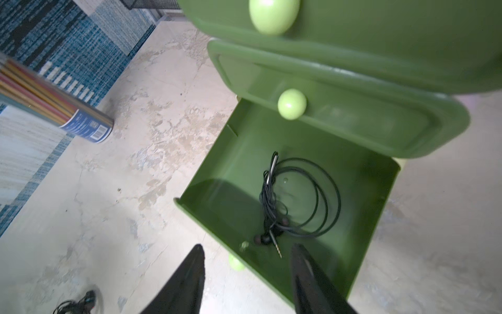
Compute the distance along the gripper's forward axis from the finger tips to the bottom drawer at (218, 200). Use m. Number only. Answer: 0.142
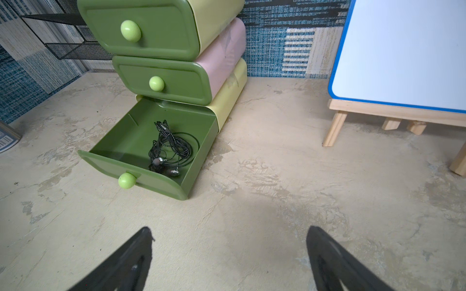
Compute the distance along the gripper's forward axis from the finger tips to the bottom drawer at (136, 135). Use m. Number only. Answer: 0.274
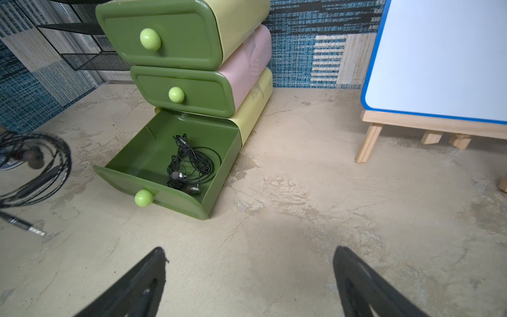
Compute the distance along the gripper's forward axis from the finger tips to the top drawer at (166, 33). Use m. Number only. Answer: 0.211
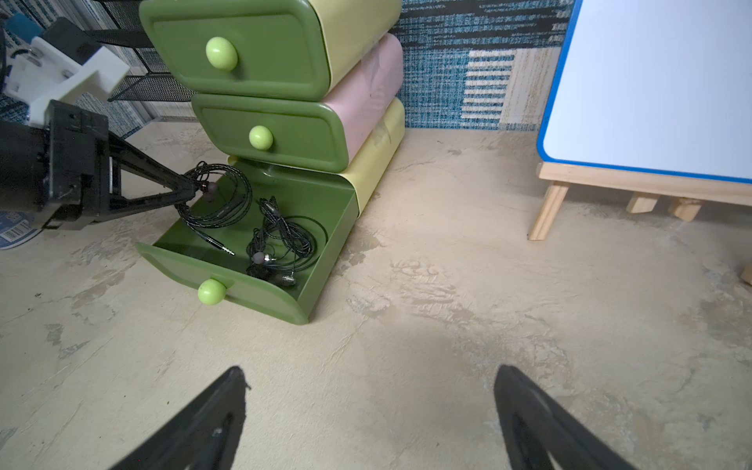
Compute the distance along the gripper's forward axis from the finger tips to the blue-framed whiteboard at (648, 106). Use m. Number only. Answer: 0.179
